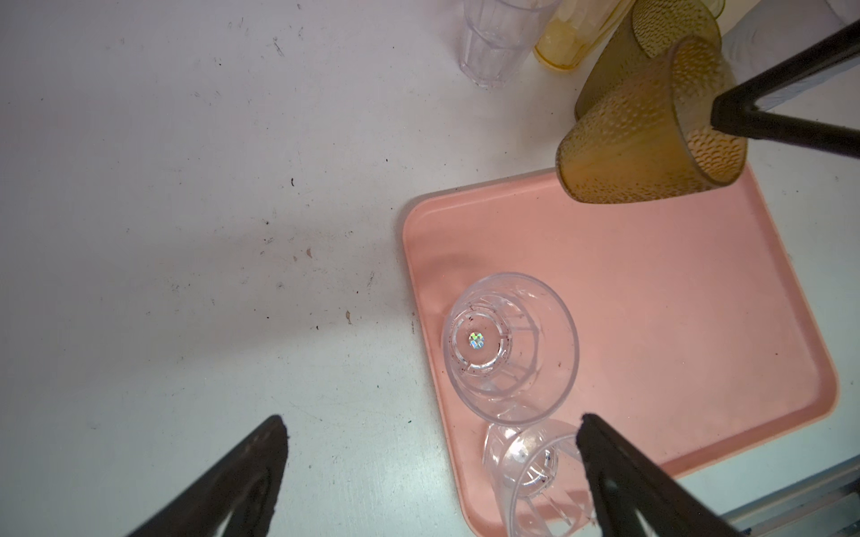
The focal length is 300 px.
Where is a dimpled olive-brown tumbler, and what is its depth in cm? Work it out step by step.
Location: (643, 150)
Endpoints: (634, 73), (660, 198)
Size in the image = sqrt((660 - 634)**2 + (198 - 73)**2) = 128 px
Physical size ~ 6.7 cm
Depth = focal length * physical size / size in the image = 300 * 6.7 / 128 = 15.7 cm
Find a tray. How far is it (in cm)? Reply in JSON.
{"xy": [706, 366], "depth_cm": 28.3}
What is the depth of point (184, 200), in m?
0.260
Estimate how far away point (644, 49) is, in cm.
23.1
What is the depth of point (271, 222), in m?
0.265
